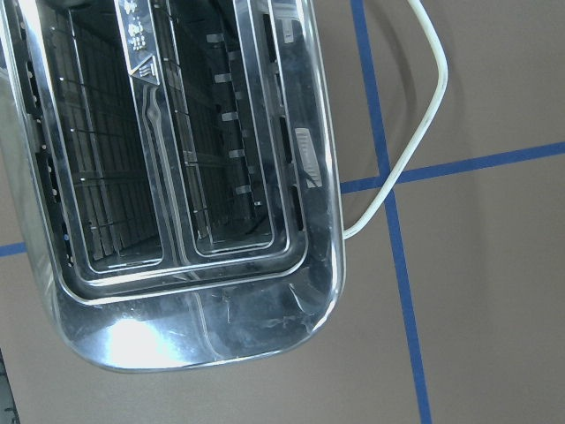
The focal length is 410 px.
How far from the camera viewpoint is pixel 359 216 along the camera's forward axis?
14.74 inches

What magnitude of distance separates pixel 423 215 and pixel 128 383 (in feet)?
1.083

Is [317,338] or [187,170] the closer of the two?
[187,170]

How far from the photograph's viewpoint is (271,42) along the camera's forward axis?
0.187 meters

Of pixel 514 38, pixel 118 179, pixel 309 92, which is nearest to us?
pixel 309 92

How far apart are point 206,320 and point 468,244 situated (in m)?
0.268

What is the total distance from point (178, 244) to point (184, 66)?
0.353 ft

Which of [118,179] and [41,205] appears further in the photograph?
[118,179]

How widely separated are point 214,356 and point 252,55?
0.144 m

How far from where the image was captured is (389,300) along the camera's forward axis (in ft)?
1.249

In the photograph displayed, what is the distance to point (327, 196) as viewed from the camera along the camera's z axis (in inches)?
7.52

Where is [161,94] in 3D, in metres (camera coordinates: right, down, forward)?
(-0.057, -0.055, 0.191)

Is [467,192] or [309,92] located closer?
[309,92]

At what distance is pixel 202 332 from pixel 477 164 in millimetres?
285

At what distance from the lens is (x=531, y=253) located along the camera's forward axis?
367 mm

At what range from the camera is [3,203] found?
396mm

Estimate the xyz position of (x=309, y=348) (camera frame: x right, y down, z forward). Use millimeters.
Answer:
(26, 129, 392)

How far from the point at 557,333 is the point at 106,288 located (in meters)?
0.386

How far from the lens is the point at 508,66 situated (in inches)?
13.81

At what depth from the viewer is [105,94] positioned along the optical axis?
25.0 centimetres

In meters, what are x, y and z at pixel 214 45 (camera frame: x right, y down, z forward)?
(-0.048, -0.120, 0.292)

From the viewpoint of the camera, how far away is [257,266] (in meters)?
0.195

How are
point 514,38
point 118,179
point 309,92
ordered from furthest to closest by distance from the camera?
1. point 514,38
2. point 118,179
3. point 309,92
